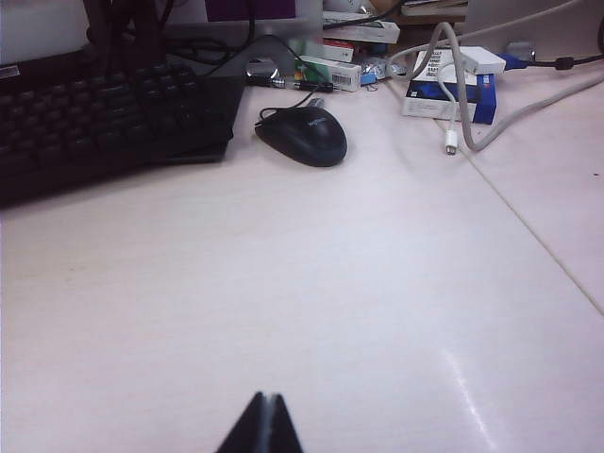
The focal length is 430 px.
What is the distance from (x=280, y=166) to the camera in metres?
0.406

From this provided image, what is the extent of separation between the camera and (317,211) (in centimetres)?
34.9

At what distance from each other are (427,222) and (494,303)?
8.6cm

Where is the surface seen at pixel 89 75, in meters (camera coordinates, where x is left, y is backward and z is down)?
(0.262, -0.511, -0.181)

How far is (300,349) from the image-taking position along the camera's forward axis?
0.807 feet

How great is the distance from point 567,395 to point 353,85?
42.7cm

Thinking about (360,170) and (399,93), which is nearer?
(360,170)

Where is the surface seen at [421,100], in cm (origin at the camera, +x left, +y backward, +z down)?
(-12.2, -47.0, -13.9)

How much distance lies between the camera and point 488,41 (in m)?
0.602

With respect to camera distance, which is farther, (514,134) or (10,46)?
(10,46)

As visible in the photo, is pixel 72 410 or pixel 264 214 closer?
pixel 72 410

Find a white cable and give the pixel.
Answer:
(451, 141)

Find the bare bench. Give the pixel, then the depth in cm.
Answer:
(312, 283), 28.6 cm

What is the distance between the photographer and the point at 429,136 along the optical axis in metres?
0.445

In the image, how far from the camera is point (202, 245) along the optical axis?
0.319 meters

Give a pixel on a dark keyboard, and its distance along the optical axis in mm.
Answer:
(94, 113), 398 mm

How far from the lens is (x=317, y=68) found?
555mm

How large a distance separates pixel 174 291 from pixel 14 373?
96mm

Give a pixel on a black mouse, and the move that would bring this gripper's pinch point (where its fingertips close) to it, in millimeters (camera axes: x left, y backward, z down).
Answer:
(305, 134), offset (-5, -299, -124)

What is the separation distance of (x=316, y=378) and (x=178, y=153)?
26.2 centimetres

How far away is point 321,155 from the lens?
1.293 feet
